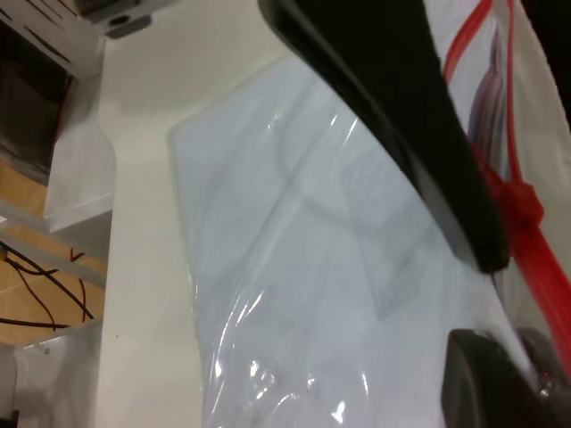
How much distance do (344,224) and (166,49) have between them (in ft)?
0.836

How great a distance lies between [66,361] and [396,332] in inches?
27.37

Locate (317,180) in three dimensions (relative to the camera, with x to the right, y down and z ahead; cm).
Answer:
(2.1, -2.2, 31.3)

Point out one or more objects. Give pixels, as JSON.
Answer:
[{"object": "red strip", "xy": [513, 209]}]

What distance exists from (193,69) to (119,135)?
8.3cm

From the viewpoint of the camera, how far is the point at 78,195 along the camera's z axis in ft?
3.598

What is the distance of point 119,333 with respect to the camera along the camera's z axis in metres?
0.349

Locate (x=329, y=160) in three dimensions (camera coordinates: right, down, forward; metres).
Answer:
(0.028, -0.034, 0.314)

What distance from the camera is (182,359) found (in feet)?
1.022

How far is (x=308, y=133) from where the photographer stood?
1.082 feet

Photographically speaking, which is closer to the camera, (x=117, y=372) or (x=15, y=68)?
(x=117, y=372)

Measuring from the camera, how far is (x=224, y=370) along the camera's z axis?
0.291 meters

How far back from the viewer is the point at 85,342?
0.814m

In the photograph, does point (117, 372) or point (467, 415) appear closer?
point (467, 415)

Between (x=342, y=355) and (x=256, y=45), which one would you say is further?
(x=256, y=45)

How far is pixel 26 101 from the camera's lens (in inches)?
48.74

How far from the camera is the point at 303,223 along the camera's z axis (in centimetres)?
30.6

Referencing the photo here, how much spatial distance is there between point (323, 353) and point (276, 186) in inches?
4.18
